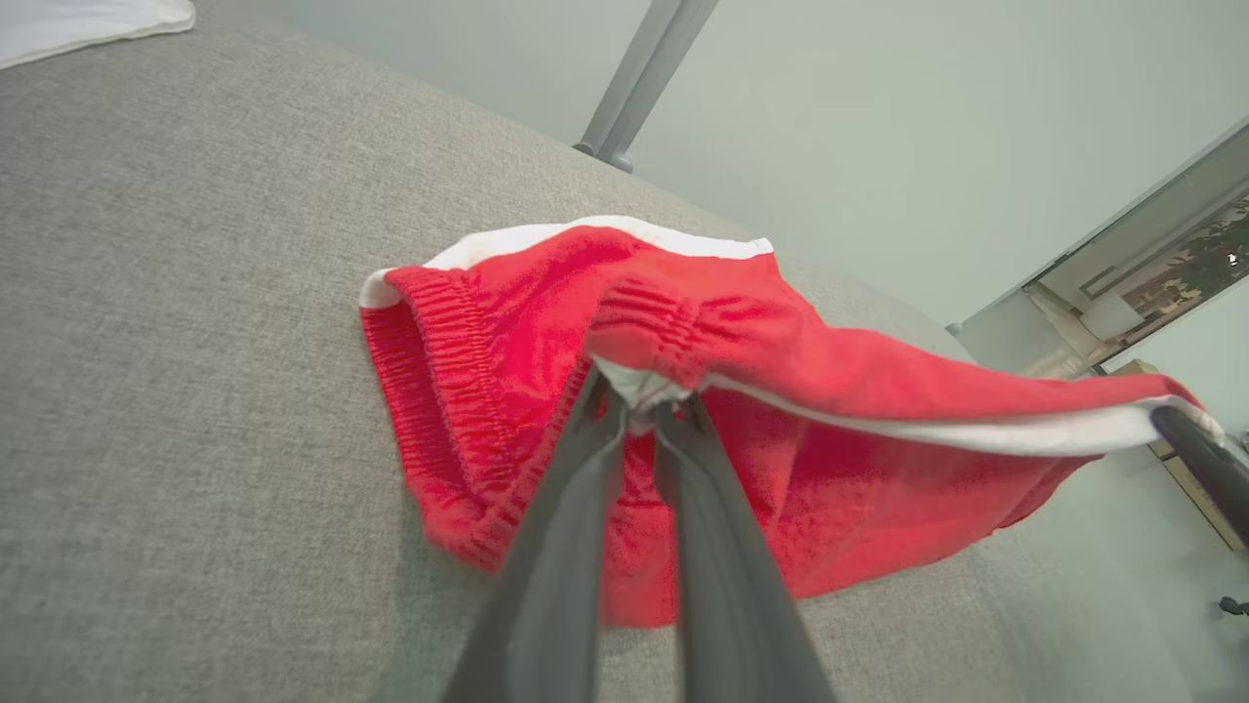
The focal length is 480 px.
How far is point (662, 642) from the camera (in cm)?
14.9
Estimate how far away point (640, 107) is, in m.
0.656
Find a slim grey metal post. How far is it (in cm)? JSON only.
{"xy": [661, 52], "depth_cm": 60.5}
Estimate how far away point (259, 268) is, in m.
0.154
